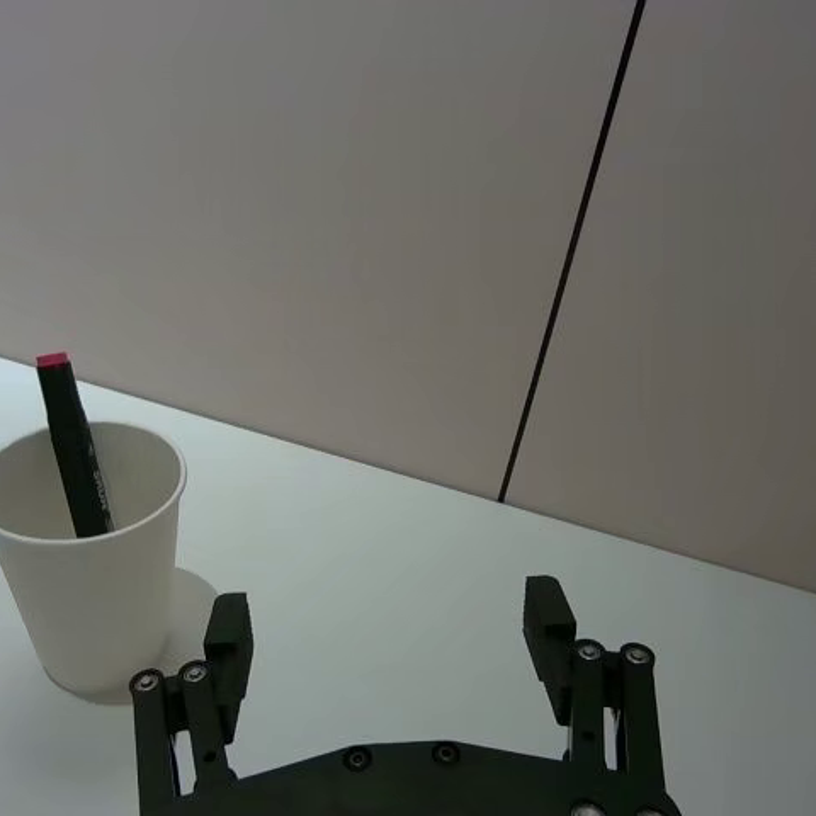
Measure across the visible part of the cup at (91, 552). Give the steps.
Actual size ~ 7.5 cm
Endpoints: (11, 589), (177, 514)
Size in pixels = sqrt((177 - 11)**2 + (589 - 514)**2) = 182 px
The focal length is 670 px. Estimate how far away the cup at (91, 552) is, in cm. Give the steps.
Depth = focal length * actual size / size in pixels = 670 * 7.5 / 182 = 27.6 cm
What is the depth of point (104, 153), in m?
0.46
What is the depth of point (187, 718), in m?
0.14
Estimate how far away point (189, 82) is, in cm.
41.8
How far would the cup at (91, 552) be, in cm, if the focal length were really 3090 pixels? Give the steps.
Depth = focal length * actual size / size in pixels = 3090 * 7.5 / 182 = 127.3 cm
